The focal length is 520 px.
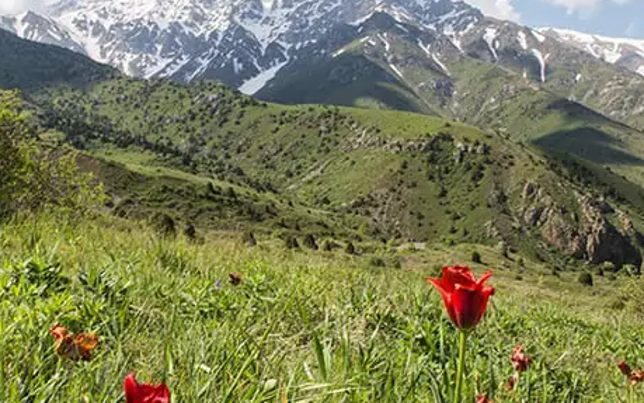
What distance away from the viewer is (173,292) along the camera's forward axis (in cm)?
436

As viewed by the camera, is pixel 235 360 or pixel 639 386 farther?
pixel 639 386

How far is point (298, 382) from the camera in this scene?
2.62 meters

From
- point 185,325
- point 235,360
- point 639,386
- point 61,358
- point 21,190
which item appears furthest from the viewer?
point 21,190

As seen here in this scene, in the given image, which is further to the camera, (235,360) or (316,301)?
(316,301)

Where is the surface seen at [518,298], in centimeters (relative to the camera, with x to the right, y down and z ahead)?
(577, 280, 1584)

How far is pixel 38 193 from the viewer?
66.0 ft

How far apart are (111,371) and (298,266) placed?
19.1 feet

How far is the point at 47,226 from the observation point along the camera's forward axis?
284 inches

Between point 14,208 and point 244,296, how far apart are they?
1014cm

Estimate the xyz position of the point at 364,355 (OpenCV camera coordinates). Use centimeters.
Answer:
(25, 93, 329)

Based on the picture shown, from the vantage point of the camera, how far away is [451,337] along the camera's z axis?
12.8 ft

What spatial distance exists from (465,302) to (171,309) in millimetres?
2590

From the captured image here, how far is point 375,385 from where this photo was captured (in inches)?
111

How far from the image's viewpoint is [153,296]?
435 centimetres

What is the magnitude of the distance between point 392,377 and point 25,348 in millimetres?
1945

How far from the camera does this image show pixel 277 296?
15.4 feet

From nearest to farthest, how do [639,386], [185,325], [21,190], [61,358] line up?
[61,358], [185,325], [639,386], [21,190]

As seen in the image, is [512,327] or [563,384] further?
[512,327]

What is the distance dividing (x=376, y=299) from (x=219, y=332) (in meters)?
2.64

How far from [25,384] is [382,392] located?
174 cm

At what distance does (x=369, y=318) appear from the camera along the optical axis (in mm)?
4774

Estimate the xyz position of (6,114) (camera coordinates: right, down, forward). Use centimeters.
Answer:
(-944, -261, 1497)
